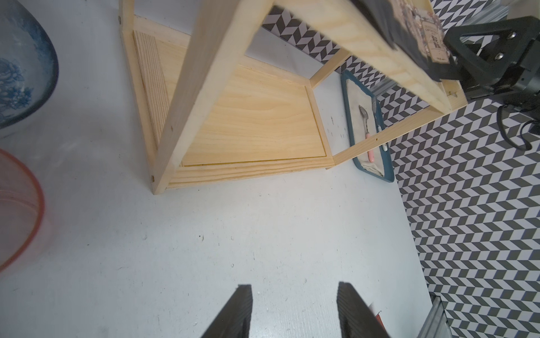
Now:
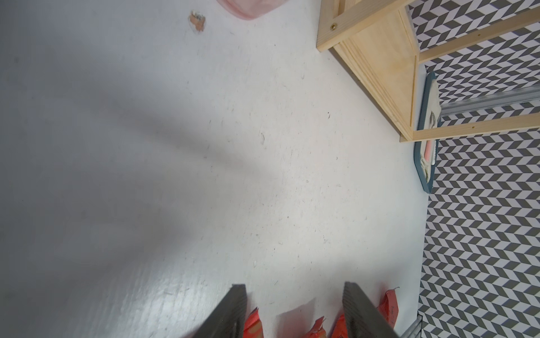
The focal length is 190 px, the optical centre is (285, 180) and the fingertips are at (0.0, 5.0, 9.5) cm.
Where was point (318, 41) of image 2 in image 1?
[152, 189]
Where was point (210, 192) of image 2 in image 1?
out of view
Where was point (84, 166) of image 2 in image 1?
out of view
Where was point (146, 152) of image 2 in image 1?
out of view
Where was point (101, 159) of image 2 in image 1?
out of view
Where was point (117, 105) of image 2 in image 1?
out of view
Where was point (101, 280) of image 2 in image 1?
out of view
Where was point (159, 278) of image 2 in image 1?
out of view
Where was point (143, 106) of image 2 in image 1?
out of view
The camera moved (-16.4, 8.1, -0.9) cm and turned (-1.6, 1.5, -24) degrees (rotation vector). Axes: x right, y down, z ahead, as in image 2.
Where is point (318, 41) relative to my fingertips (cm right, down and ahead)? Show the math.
Match in image 1: (152, 189)
Lens distortion: small
Without the rotation = (152, 189) rotated by (1.6, -1.5, 24) degrees = (153, 127)
Shift in x = 153 − 318 = -165 px
Pixels from centre = 153 − 285 = -132 px
Depth = (focal length × move right − pixels from centre × move ahead) / shift = (190 × (-16.4) − (-132) × (-0.9)) / (-165) = (-3116 − 118.8) / (-165) = -3234.8 / (-165) = 19.6 cm
Right of the camera ≈ 3.4 cm
Down from the camera ≈ -13.5 cm
Offset = (right, down, depth) − fingertips = (3.4, -13.5, 19.6) − (0.0, 5.0, 9.5) = (3.4, -18.5, 10.1) cm
Is that point where the fingertips would close? no
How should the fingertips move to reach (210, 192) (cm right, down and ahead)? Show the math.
Match in image 1: out of view, so can't triangulate
Estimated depth ≈ 12.6 cm
Right of the camera = (x − centre x) × depth / focal length = (210 − 285) × 12.6 / 190 = -5.0 cm
Down from the camera = (y − centre y) × depth / focal length = (192 − 180) × 12.6 / 190 = 0.8 cm
Offset = (right, down, depth) − fingertips = (-5.0, 0.8, 12.6) − (0.0, 5.0, 9.5) = (-5.0, -4.2, 3.1) cm
Is that point where the fingertips would close? no
